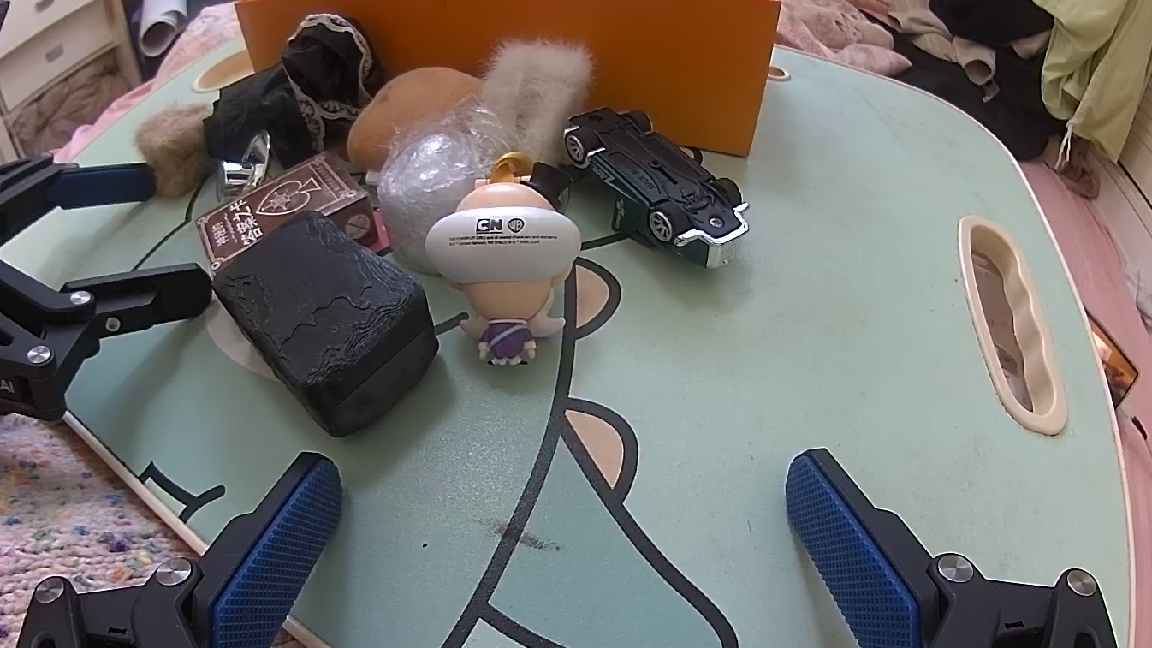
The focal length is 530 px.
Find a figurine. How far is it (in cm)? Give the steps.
Location: (504, 250)
Opposite edges: (466, 296), (568, 218)
Apparent size = sqrt((568 - 466)^2 + (296 - 218)^2) = 128 px
Physical size ≈ 3.0 cm
Depth = focal length * physical size / apparent size = 530 * 3.0 / 128 = 12.4 cm
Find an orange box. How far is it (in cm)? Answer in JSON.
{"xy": [675, 18], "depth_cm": 16.0}
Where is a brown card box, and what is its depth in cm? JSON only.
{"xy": [309, 187], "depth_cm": 15.6}
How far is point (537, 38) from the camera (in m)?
0.176
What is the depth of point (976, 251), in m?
0.175
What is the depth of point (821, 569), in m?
0.087
